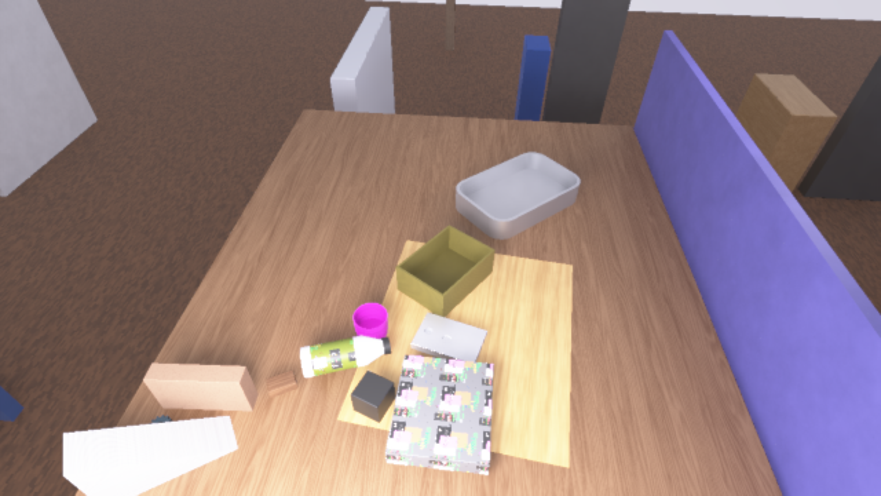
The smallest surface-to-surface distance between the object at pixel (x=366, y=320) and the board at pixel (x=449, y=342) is 52 millimeters.
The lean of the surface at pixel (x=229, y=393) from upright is 0°.
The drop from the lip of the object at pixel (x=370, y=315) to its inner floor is 41 millimeters.
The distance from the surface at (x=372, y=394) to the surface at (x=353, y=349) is 95 millimeters.
